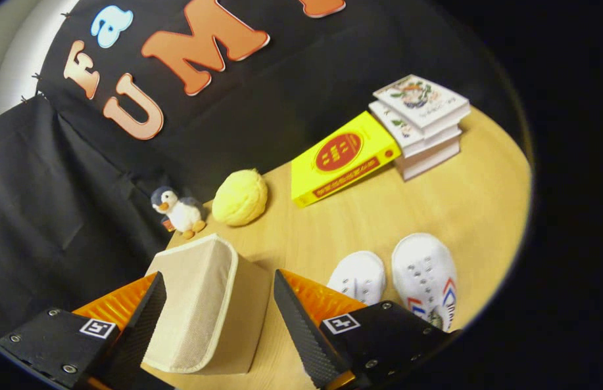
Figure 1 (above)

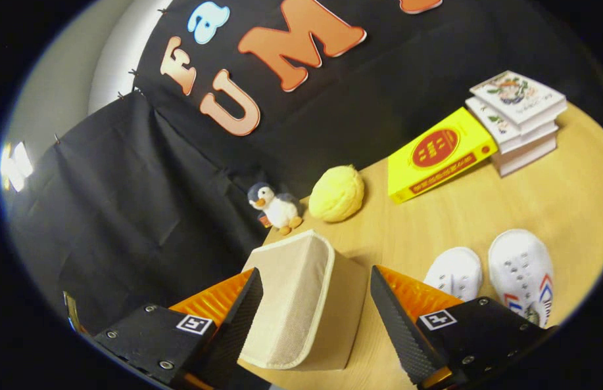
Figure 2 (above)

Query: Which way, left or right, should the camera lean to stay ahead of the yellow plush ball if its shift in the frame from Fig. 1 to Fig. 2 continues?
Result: right
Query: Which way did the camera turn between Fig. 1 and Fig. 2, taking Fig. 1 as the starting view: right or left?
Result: left
